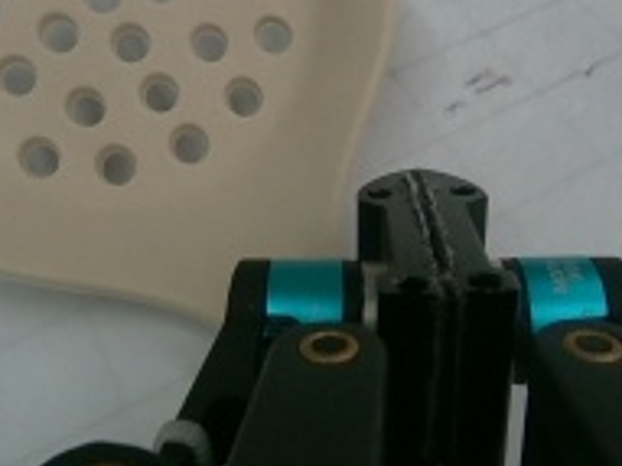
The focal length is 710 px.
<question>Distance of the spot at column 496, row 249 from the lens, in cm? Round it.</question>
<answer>approximately 12cm</answer>
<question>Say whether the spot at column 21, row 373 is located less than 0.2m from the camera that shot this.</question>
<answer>yes</answer>
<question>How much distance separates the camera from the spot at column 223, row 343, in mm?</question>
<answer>approximately 81mm</answer>
